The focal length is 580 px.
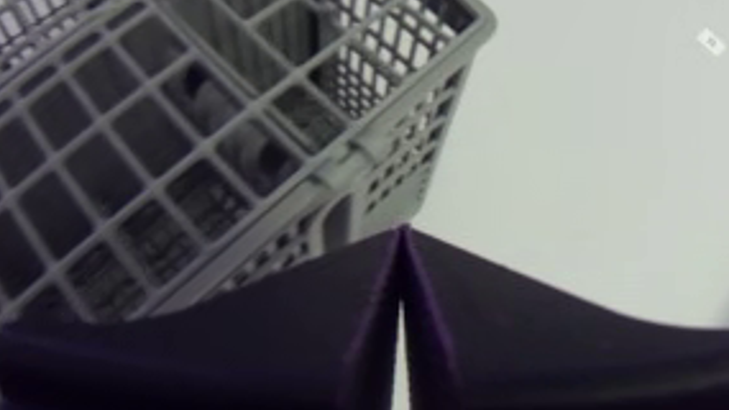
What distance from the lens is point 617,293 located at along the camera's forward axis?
238 millimetres

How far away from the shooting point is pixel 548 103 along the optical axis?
0.28m

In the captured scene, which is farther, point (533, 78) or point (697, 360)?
point (533, 78)

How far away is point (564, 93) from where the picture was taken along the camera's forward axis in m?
0.28

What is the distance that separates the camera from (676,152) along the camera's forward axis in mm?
268

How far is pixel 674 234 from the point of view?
0.820 ft

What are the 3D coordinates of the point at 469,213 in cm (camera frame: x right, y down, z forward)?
(4.5, 0.4, 25.1)

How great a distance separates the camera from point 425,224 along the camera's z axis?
24.8cm

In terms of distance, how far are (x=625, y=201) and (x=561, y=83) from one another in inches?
2.78

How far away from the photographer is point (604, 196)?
25.7 cm

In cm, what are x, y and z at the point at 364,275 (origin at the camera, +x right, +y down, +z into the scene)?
(0.0, 1.1, 9.0)

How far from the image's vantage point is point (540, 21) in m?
0.30

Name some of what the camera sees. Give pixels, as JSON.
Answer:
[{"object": "basket", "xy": [126, 144]}]

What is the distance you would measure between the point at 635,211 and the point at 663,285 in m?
0.04

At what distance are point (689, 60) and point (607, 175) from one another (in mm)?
104

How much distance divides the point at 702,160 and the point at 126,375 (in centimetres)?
29.6
